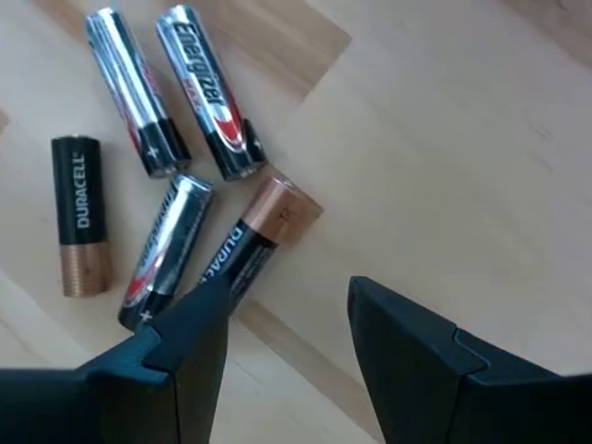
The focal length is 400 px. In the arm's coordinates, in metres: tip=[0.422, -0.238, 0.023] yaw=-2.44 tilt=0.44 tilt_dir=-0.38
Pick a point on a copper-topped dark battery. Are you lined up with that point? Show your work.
Copper-topped dark battery: at (284, 210)
Going straight down, the gripper lands at: (299, 290)
Offset right in the image: about -0.003 m
Offset up in the image: about 0.024 m
Image right, in the arm's axes = (cos(yaw), sin(yaw)) = (cos(-2.44), sin(-2.44)) = (-0.764, -0.645)
Image up, in the arm's axes = (-sin(yaw), cos(yaw)) = (0.645, -0.764)
Move = offset right * image right + offset up * image up = -0.003 * (-0.764, -0.645) + 0.024 * (0.645, -0.764) = (0.018, -0.016) m
Target = tip + move = (0.422, -0.238) + (0.018, -0.016) = (0.440, -0.254) m
Length of the move = sqrt(0.018^2 + (-0.016)^2) = 0.024 m
Lined up (within 0.02 m)? 0.024 >= 0.02, so no
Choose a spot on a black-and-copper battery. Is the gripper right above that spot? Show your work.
Black-and-copper battery: at (86, 270)
Going straight down, the gripper lands at: (299, 290)
Offset right in the image: about -0.065 m
Offset up in the image: about 0.007 m
Image right, in the arm's axes = (cos(yaw), sin(yaw)) = (cos(-2.44), sin(-2.44)) = (-0.764, -0.645)
Image up, in the arm's axes = (-sin(yaw), cos(yaw)) = (0.645, -0.764)
Move = offset right * image right + offset up * image up = -0.065 * (-0.764, -0.645) + 0.007 * (0.645, -0.764) = (0.054, 0.037) m
Target = tip + move = (0.422, -0.238) + (0.054, 0.037) = (0.476, -0.201) m
Length of the move = sqrt(0.054^2 + 0.037^2) = 0.065 m
Lined up (within 0.02 m)? 0.065 >= 0.02, so no
